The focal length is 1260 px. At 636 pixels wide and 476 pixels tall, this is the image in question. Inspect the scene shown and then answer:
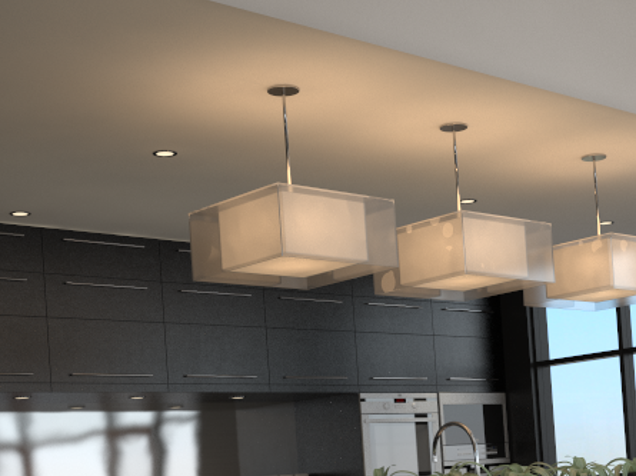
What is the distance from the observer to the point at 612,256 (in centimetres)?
561

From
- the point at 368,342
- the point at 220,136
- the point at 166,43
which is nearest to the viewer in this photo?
the point at 166,43

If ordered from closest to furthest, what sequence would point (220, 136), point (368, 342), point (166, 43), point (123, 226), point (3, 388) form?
point (166, 43)
point (220, 136)
point (3, 388)
point (123, 226)
point (368, 342)

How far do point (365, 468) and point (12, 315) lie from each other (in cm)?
252

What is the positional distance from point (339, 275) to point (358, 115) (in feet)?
2.28

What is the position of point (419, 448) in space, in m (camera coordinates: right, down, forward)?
(0.67, 1.41, 8.47)

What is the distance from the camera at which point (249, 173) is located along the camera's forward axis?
6.15 metres

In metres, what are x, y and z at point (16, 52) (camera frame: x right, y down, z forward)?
(-0.97, -0.59, 4.46)

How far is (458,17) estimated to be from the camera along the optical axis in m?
4.79

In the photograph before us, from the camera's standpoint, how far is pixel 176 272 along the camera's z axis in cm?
753

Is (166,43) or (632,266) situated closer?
(166,43)

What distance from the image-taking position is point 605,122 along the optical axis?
5520mm

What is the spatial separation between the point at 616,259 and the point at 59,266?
3.07m

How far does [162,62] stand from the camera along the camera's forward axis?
4.60 m

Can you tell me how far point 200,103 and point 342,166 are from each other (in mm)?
1172

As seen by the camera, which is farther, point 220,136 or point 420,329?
point 420,329

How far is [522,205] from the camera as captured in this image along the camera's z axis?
708cm

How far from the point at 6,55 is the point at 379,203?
1.35 meters

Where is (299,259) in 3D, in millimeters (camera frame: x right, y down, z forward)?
(-66, 79, 4671)

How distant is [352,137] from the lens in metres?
5.61

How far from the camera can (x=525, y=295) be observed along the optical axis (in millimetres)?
5997

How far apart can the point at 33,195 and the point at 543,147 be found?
245 cm

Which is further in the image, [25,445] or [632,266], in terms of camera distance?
[25,445]
